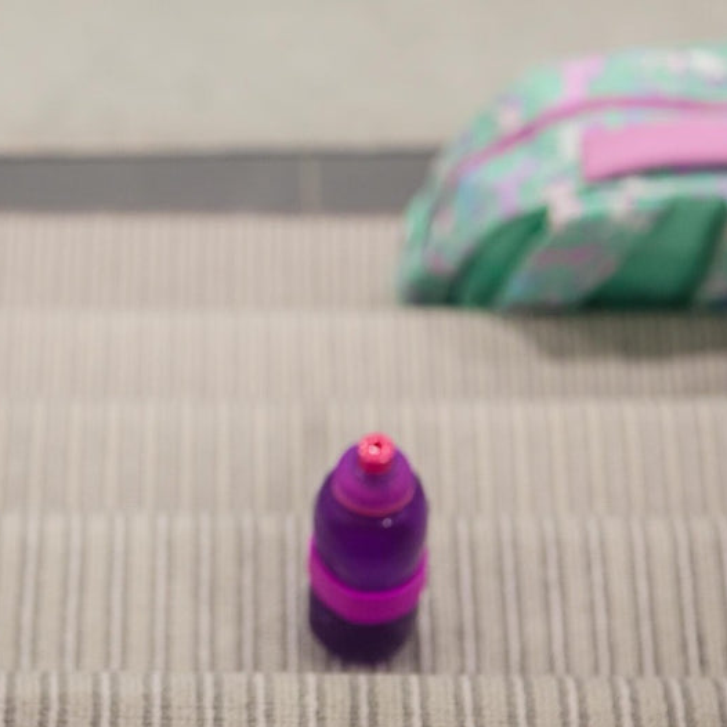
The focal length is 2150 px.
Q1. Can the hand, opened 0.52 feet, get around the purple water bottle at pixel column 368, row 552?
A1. yes

